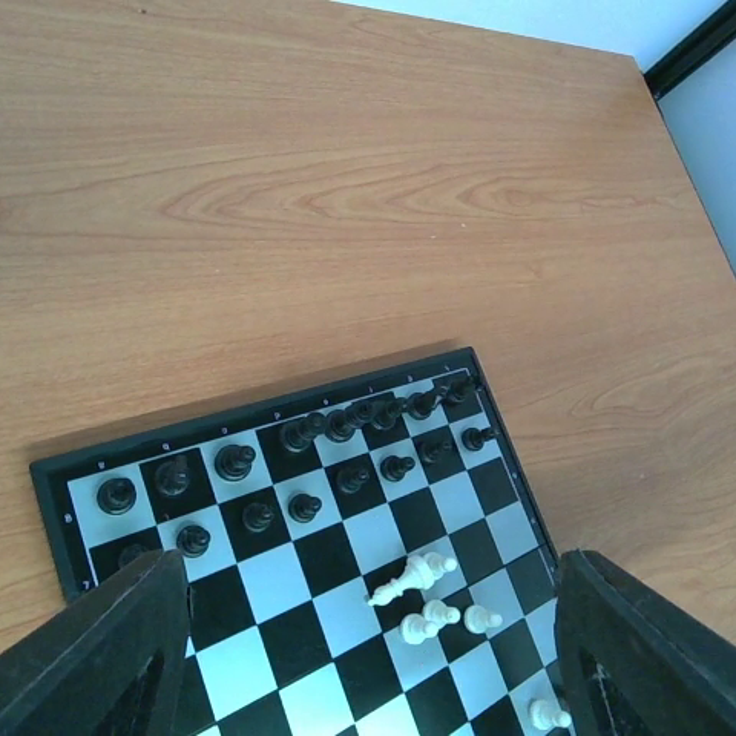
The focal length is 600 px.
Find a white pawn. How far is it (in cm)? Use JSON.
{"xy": [477, 620], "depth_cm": 35.0}
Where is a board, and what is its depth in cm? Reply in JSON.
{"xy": [290, 652], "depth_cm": 30.1}
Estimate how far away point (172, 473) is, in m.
0.300
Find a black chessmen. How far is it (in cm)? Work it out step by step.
Pixel: (117, 494)
Edge pixels: (97, 496), (135, 496)
Size in the image = 135 - 97 = 38 px
Physical size ≈ 1.7 cm
Depth = focal length · physical size / size in the image = 600 · 1.7 / 38 = 26.8 cm
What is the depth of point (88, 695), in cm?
6.7
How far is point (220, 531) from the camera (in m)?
0.305
